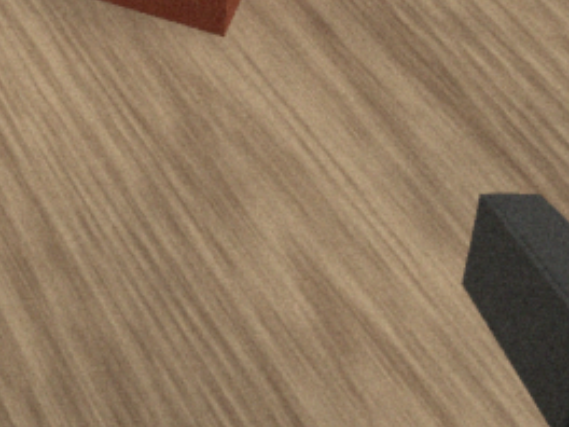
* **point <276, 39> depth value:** 20.9 centimetres
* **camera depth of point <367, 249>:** 18.8 centimetres
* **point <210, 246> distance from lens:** 18.4 centimetres
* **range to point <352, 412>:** 17.3 centimetres
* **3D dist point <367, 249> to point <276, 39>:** 5.5 centimetres
